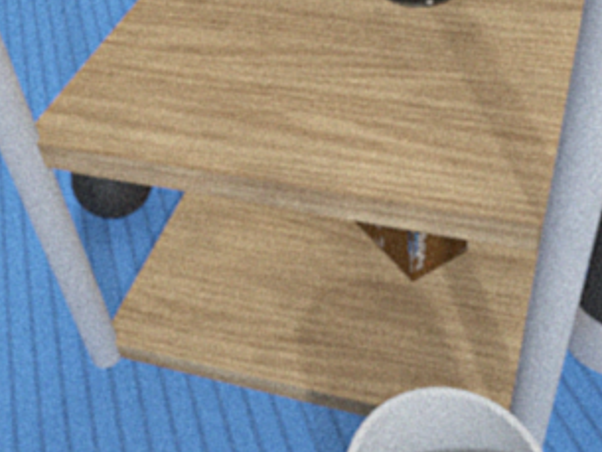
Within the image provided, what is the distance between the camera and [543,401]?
1.202ft

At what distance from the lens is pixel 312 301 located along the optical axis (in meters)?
0.478

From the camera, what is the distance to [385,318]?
1.527ft

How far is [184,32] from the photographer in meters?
0.407
